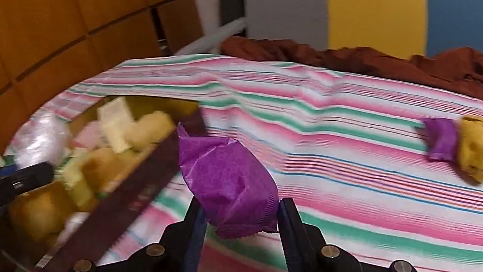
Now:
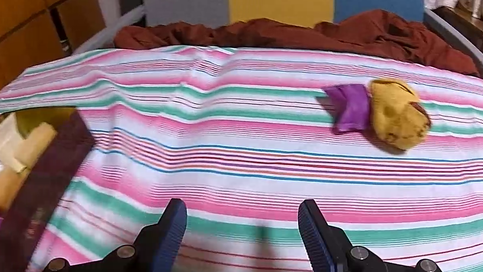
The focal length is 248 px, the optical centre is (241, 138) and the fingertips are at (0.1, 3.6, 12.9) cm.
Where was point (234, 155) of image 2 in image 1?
[343, 167]
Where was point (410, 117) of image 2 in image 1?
out of view
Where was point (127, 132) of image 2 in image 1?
[245, 133]
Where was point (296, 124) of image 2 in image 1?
[396, 148]
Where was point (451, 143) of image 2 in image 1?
out of view
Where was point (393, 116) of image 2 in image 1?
[475, 150]
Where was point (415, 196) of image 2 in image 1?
out of view
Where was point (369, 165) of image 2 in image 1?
[451, 192]
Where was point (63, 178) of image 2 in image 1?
[176, 163]
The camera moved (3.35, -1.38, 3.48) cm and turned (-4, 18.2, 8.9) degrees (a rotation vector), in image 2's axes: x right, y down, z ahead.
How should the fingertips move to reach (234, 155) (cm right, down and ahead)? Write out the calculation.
Same point in image 1: (343, 167)
Lens distortion: too large to triangulate
Depth by eye ~ 22.4 cm
Right of the camera = (x - centre x) * depth / focal length = (234 - 241) * 22.4 / 248 = -0.6 cm
Down from the camera = (y - centre y) * depth / focal length = (155 - 138) * 22.4 / 248 = 1.5 cm
From the fingertips = (right, down, depth) - fingertips = (-0.6, 1.5, 22.4) - (0.1, 3.6, 12.9) = (-0.7, -2.1, 9.5) cm
Between the fingers? no
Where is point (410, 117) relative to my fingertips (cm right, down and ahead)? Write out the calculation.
Same point in image 1: out of view, so can't triangulate
Depth by eye ~ 18.5 cm
Right of the camera ~ 15.2 cm
Down from the camera ~ -1.9 cm
From the fingertips = (right, down, depth) - fingertips = (15.2, -1.9, 18.5) - (0.1, 3.6, 12.9) = (15.1, -5.5, 5.6) cm
Between the fingers? no
